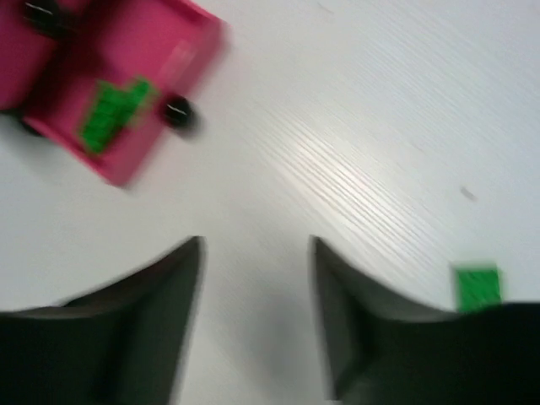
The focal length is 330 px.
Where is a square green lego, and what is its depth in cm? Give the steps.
Location: (477, 280)
Opposite edges: (457, 289), (499, 283)
Apparent size = √((499 - 457)² + (289 - 283)²) = 42 px
Actual size ≈ 3.1 cm
Distance = focal length · actual size / apparent size = 330 · 3.1 / 42 = 24.4 cm
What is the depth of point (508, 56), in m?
0.263
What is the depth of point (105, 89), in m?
0.300
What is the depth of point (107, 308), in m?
0.069
